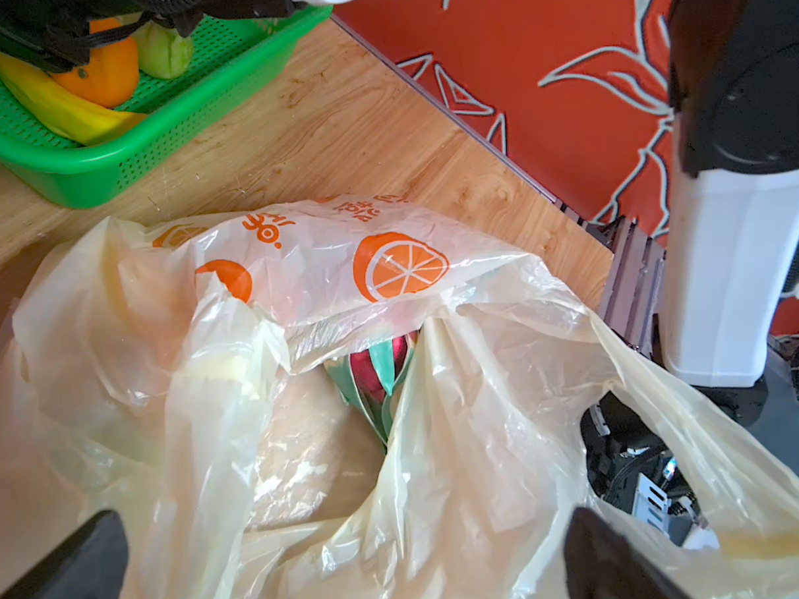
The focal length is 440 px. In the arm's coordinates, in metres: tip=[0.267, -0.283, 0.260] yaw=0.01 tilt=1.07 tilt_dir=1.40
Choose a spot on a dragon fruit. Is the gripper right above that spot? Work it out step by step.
Dragon fruit: at (374, 370)
Spot straight below the gripper: (222, 570)
Error right in the picture ~ 0.088 m
Error up in the picture ~ 0.114 m
Picture right, in the arm's axes = (cos(yaw), sin(yaw)) = (cos(0.01), sin(0.01)) = (1.000, 0.010)
Picture up, in the arm's axes = (-sin(yaw), cos(yaw)) = (-0.010, 1.000)
Move = error right * picture right + error up * picture up = 0.088 * (1.000, 0.010) + 0.114 * (-0.010, 1.000) = (0.087, 0.115) m
New position = tip + move = (0.267, -0.283) + (0.087, 0.115) = (0.354, -0.168) m
Length of the move = sqrt(0.087**2 + 0.115**2) = 0.144 m
Lined up (within 0.02 m)? 0.144 >= 0.02, so no
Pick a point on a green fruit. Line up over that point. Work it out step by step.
Green fruit: at (165, 45)
Spot straight below the gripper: (222, 570)
Error right in the picture ~ -0.110 m
Error up in the picture ~ 0.392 m
Picture right, in the arm's axes = (cos(yaw), sin(yaw)) = (cos(0.01), sin(0.01)) = (1.000, 0.010)
Picture up, in the arm's axes = (-sin(yaw), cos(yaw)) = (-0.010, 1.000)
Move = error right * picture right + error up * picture up = -0.110 * (1.000, 0.010) + 0.392 * (-0.010, 1.000) = (-0.114, 0.391) m
New position = tip + move = (0.267, -0.283) + (-0.114, 0.391) = (0.153, 0.108) m
Length of the move = sqrt((-0.114)**2 + 0.391**2) = 0.407 m
Lined up before the move (within 0.02 m)? 0.407 >= 0.02, so no
